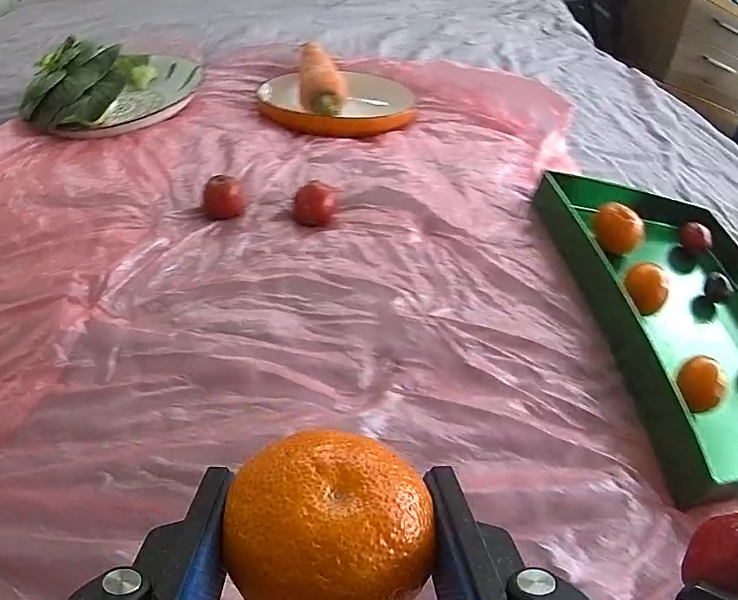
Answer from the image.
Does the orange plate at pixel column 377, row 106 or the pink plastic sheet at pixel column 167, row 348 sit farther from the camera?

the orange plate

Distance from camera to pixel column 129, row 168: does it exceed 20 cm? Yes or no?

yes

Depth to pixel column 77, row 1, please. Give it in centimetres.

86.4 cm

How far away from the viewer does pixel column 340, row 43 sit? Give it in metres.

0.723 m

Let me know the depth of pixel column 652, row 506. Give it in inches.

9.5 in

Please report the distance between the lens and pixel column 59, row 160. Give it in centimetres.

38.5 cm

